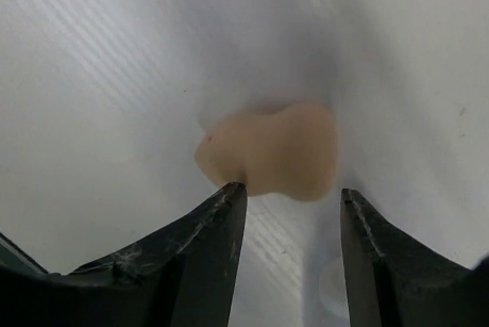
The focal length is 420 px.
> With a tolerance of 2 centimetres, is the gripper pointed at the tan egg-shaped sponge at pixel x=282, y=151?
yes
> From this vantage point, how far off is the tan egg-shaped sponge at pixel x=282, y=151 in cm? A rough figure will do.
16 centimetres
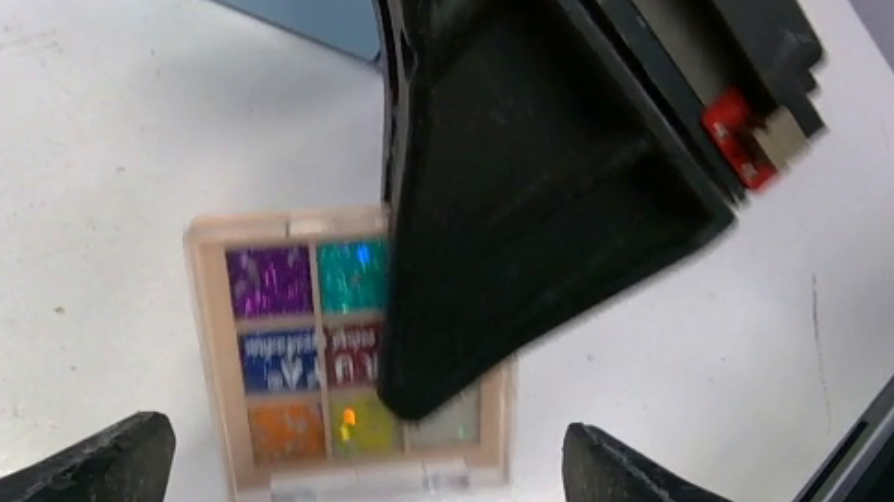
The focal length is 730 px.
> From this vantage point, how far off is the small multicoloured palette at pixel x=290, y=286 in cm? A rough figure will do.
15 centimetres
